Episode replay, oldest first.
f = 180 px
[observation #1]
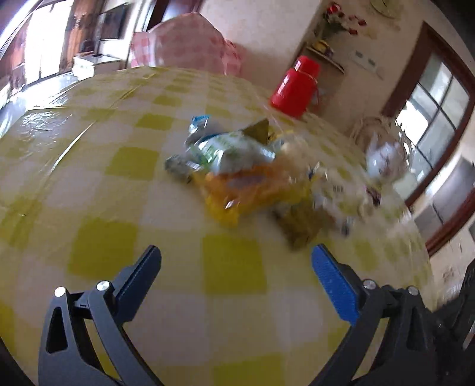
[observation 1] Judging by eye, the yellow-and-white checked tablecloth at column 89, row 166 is 15.7 cm from the camera.
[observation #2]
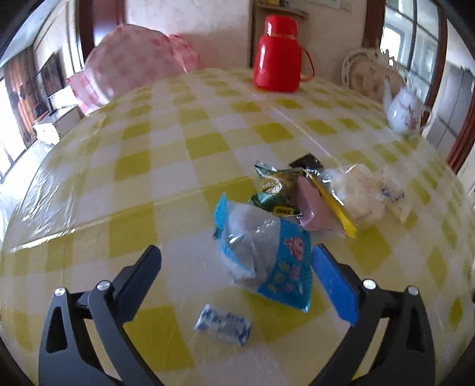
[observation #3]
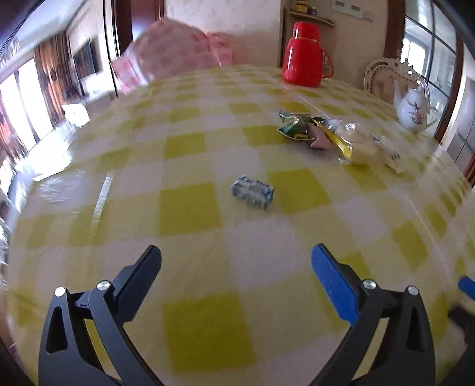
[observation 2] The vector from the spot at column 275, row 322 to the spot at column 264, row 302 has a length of 1.9 cm.
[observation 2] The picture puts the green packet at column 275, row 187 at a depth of 15.7 cm.
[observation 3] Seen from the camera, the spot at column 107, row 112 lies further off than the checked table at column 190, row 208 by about 20.3 cm.
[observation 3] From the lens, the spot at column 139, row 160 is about 21.6 cm away.
